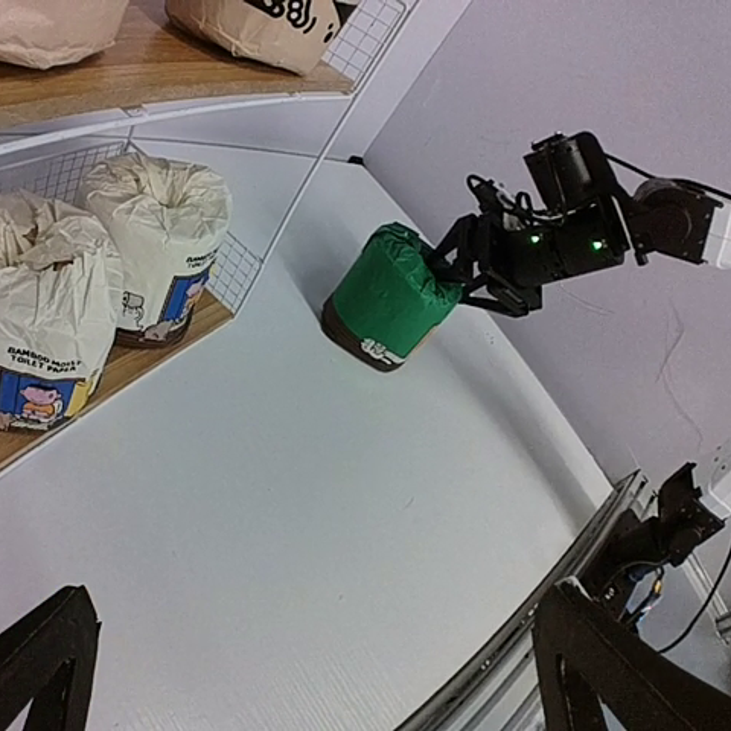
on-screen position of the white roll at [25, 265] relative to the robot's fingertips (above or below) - above
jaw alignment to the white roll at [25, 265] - 6.5 inches left and 1.0 inches up
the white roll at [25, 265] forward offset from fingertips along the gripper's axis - 7.5 inches
